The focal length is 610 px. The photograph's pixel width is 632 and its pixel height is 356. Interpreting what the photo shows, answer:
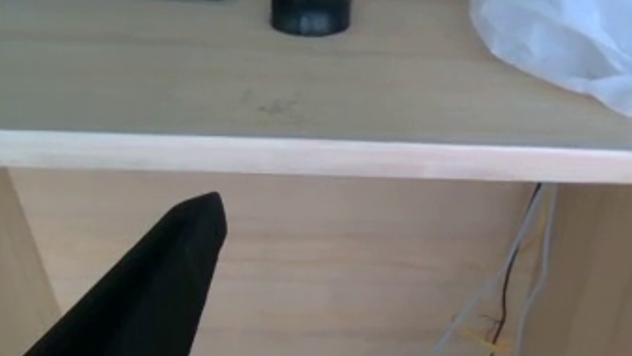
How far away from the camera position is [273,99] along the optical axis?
0.319 meters

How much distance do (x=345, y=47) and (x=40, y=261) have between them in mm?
737

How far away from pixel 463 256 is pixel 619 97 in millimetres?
630

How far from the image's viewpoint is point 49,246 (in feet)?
3.134

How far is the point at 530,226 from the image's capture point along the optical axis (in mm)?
811

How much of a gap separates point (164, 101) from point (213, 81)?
3.2 centimetres

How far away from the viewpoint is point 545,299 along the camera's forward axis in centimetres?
80.3

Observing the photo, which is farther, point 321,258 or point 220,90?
point 321,258

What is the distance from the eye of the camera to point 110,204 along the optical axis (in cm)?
90.2

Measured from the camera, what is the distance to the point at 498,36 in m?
0.354

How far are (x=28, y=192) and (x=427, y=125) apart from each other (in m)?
0.756

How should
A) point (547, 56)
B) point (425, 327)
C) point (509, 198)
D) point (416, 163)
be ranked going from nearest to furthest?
point (416, 163)
point (547, 56)
point (509, 198)
point (425, 327)

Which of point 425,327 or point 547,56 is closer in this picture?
point 547,56

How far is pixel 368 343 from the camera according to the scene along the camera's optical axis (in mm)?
1024

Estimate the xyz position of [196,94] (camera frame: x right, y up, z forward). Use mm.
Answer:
(-58, 41, 323)

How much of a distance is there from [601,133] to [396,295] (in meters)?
0.710

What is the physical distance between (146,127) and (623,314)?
0.518 m

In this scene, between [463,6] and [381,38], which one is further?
[463,6]

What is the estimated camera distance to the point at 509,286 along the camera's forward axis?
88.7 centimetres

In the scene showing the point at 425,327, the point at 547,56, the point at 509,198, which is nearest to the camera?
the point at 547,56

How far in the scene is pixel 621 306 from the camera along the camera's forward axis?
591mm

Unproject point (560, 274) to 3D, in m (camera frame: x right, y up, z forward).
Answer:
(0.320, -0.127, 0.753)

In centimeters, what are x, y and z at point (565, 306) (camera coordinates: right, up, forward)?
(32.3, -16.6, 73.9)
